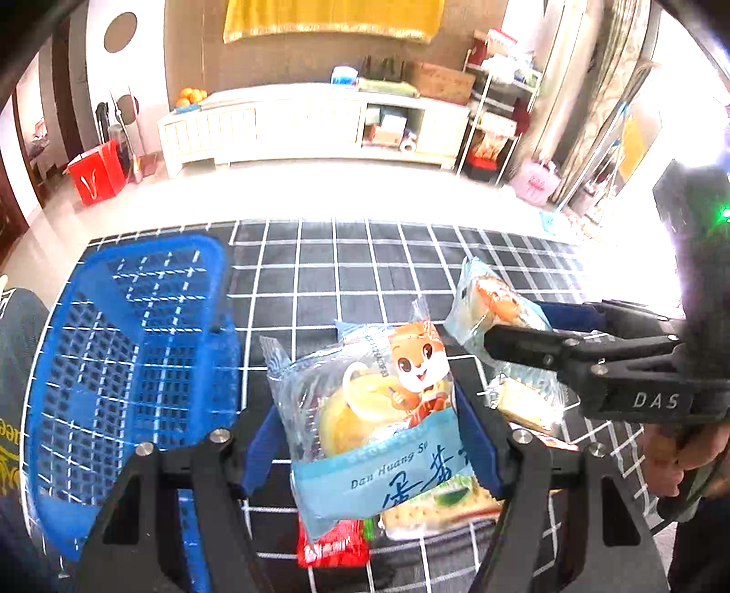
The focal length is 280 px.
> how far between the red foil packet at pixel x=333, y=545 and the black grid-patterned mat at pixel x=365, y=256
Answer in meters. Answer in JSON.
{"answer_m": 0.336}
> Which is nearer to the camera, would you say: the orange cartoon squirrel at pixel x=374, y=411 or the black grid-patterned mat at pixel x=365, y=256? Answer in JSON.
{"answer": "orange cartoon squirrel"}
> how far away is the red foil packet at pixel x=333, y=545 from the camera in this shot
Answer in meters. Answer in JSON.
{"answer_m": 0.168}
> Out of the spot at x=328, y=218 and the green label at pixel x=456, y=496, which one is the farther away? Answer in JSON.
{"answer": "spot at x=328, y=218"}
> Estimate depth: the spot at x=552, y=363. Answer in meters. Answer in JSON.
{"answer_m": 0.101}
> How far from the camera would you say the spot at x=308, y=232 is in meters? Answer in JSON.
{"answer_m": 0.386}
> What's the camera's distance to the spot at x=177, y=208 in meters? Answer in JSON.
{"answer_m": 1.050}
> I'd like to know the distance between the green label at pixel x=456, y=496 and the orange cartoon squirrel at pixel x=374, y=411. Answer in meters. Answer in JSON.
{"answer_m": 0.177}
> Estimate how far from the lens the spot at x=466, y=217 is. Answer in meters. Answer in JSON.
{"answer_m": 1.242}
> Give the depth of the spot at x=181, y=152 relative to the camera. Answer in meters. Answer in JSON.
{"answer_m": 1.114}
